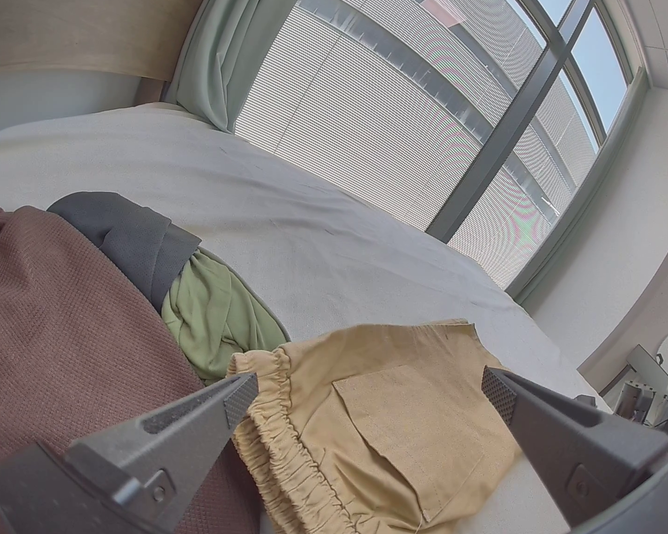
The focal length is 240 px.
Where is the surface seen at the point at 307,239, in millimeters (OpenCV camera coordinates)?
(-49, -50, 439)

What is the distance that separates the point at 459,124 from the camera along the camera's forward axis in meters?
1.100

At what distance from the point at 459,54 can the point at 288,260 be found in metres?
1.419

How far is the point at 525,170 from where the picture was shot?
1213 millimetres

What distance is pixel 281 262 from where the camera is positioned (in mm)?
340

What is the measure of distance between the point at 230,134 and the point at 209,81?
0.729ft

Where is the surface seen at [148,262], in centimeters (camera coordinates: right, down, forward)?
(-14.4, -0.2, 16.4)

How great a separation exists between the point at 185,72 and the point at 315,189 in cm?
67.5

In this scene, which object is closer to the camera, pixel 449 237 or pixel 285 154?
pixel 285 154

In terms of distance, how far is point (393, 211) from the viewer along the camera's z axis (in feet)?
4.437

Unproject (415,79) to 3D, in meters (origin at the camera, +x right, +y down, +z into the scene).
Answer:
(0.381, -0.935, 0.946)

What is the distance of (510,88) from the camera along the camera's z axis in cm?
98.9

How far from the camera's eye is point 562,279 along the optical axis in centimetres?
141.7

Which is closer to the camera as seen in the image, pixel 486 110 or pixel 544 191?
pixel 486 110

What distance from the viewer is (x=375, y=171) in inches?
46.77

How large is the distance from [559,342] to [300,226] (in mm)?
2114

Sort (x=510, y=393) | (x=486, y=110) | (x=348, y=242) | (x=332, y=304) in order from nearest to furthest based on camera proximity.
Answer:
(x=510, y=393)
(x=332, y=304)
(x=348, y=242)
(x=486, y=110)

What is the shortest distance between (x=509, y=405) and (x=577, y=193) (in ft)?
7.497

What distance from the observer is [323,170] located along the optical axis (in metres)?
1.134

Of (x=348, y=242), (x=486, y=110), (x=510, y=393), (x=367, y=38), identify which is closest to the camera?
(x=510, y=393)

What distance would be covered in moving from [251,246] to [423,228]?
53.29 inches

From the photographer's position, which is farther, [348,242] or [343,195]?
[343,195]

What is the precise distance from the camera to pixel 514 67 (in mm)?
911
